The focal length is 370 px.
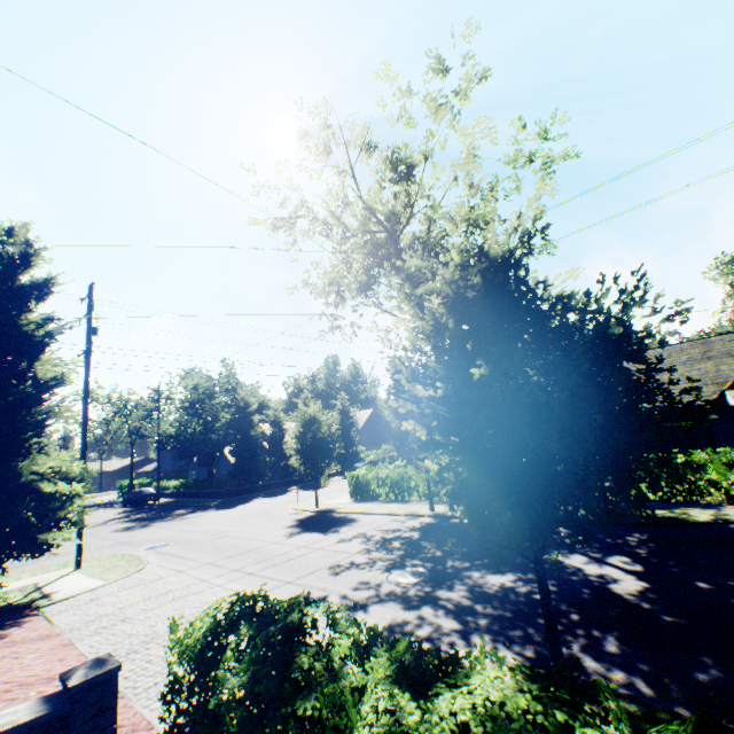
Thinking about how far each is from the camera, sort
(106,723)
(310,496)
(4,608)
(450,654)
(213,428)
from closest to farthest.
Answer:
(450,654) → (106,723) → (4,608) → (310,496) → (213,428)

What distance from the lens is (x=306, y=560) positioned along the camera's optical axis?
11.9 meters

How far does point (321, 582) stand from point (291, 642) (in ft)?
21.8

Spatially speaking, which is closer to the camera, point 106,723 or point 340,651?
point 340,651

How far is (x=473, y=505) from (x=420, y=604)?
4.11 metres

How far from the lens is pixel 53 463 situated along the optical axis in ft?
39.1

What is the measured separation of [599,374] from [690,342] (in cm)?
2852

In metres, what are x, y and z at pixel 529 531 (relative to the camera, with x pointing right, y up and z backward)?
(2.15, -2.18, -4.86)

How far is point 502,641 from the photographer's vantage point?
19.9 ft

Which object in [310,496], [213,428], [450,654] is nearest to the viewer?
[450,654]

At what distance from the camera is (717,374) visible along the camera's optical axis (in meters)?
21.7

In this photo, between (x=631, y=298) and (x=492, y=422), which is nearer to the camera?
(x=631, y=298)

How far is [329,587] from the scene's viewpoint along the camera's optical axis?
930 centimetres

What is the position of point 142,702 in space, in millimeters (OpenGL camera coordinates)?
(-3422, -5120, -5602)

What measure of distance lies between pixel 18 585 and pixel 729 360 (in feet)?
118

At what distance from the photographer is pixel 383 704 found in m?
2.45

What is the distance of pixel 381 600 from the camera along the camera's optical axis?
26.9 feet

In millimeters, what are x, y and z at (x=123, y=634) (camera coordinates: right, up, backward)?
(-5292, -5815, -7969)

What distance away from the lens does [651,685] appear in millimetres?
4762

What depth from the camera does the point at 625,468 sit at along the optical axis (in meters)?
3.97

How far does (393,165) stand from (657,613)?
19.7 m

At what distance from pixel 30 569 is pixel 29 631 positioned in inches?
335

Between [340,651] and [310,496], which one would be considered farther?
[310,496]
